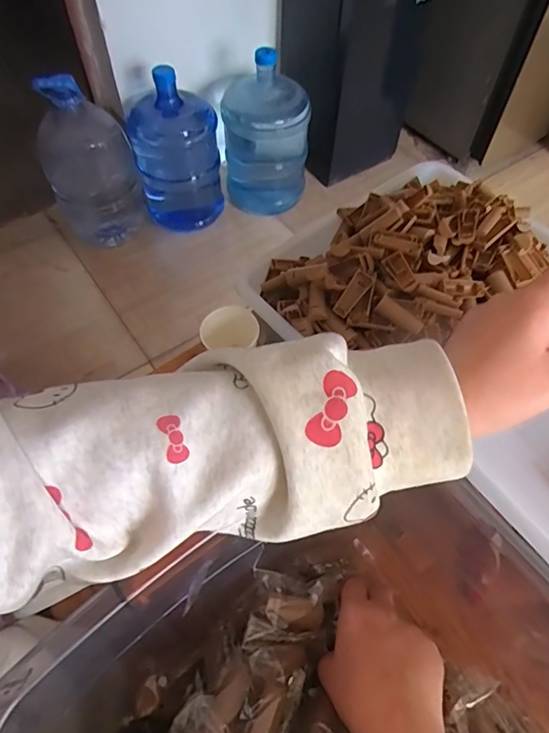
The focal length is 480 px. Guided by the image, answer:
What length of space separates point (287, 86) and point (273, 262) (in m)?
1.048

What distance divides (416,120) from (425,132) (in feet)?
0.175

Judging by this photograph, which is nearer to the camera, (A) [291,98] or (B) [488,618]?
(B) [488,618]

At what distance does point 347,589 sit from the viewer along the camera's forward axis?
38.8 cm

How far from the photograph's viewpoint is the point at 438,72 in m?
1.544

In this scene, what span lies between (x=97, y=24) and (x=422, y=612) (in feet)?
4.956

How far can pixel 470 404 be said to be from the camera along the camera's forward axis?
256 millimetres

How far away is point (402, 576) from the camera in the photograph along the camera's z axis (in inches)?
18.82

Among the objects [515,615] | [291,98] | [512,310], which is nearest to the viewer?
[512,310]

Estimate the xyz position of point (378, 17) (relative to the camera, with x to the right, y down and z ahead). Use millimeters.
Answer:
(311, -1040, 1416)

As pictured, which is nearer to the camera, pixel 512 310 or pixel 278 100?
pixel 512 310

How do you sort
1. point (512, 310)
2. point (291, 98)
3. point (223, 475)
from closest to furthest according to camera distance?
point (223, 475), point (512, 310), point (291, 98)

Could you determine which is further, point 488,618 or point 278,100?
point 278,100

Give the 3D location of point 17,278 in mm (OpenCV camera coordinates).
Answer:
(-765, -261, 1427)

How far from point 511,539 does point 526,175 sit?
5.780 feet

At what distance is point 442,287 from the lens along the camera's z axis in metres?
0.490

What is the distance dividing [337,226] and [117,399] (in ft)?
1.445

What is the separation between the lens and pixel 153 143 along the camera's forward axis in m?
1.348

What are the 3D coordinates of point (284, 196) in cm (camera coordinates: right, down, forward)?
(3.1, -54.5, 152.7)

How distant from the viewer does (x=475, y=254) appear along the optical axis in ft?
1.718

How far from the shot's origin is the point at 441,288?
491 millimetres

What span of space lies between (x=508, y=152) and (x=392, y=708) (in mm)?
1869

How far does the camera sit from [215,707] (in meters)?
0.343
